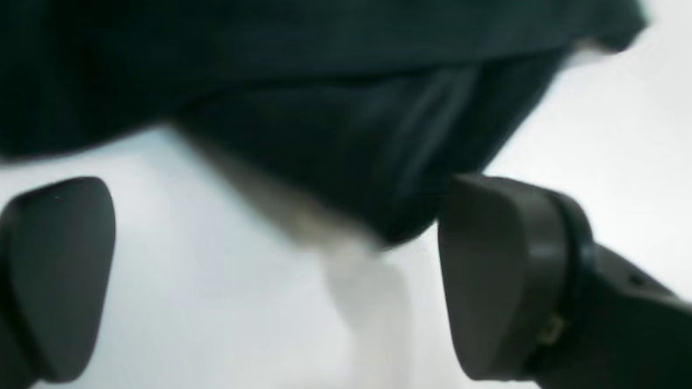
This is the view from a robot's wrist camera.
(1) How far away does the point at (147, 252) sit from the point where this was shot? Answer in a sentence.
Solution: It's roughly 4.8 inches from the lens.
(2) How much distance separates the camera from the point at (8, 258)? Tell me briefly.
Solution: Maybe 2.5 inches.
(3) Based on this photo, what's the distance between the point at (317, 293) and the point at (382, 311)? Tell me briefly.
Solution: approx 0.7 inches
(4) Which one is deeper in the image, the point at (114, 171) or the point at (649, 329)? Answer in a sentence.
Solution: That would be the point at (114, 171).
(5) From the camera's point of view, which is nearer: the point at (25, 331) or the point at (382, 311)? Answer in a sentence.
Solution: The nearer one is the point at (25, 331).
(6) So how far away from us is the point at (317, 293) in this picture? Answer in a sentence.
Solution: It's about 5.1 inches away.
